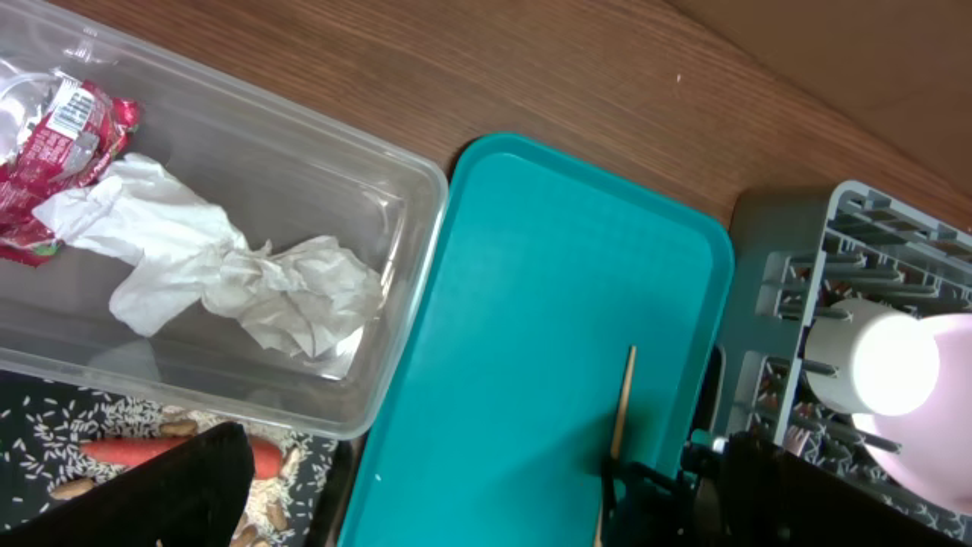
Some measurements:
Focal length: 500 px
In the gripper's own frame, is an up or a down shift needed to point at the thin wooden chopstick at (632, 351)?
down
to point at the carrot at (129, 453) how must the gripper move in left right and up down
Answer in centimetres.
25.5 cm to the left, then 19.5 cm down
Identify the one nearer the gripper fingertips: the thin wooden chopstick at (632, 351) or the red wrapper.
the red wrapper
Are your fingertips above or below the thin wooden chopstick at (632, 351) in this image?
below
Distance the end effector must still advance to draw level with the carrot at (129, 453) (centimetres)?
about 18.5 cm
